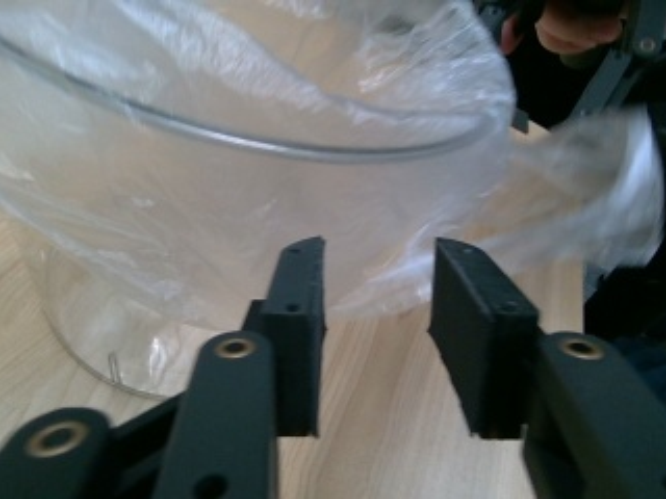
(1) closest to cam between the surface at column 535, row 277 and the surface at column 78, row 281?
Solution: The surface at column 78, row 281
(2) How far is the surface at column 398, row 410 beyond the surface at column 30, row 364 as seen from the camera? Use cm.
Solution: 4.4 centimetres
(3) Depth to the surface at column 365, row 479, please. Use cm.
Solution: 20.7 centimetres
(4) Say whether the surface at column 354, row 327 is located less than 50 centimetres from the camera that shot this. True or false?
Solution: True
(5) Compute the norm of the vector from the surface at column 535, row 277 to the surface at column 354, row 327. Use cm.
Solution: 16.3 centimetres
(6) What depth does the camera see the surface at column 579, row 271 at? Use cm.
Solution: 36.0 centimetres
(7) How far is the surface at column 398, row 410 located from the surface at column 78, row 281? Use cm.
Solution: 17.2 centimetres
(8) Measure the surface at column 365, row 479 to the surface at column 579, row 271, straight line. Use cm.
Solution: 25.5 centimetres
